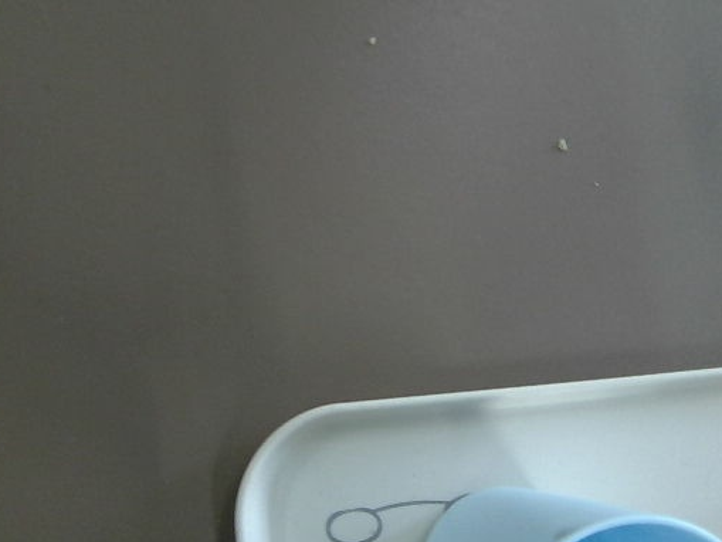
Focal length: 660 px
Checking: how far is the spot at (590, 301) from my camera right now? Roughly is fine.
Answer:
27 centimetres
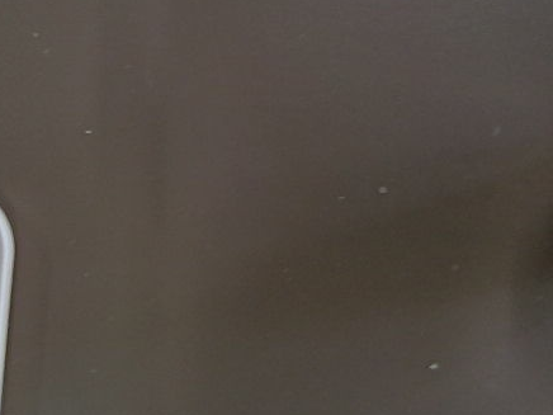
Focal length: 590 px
Checking: how far is the spot at (17, 262) from my camera right now? Roughly is fine.
Answer:
30 centimetres
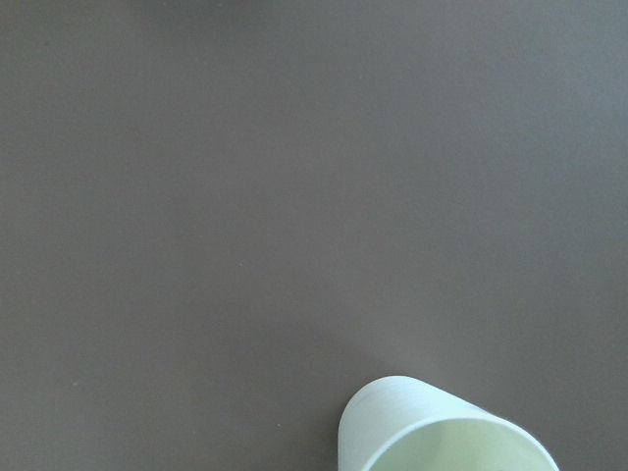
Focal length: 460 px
Checking: how far is the spot at (555, 242) from my camera right now? Roughly is fine.
Answer:
23 centimetres
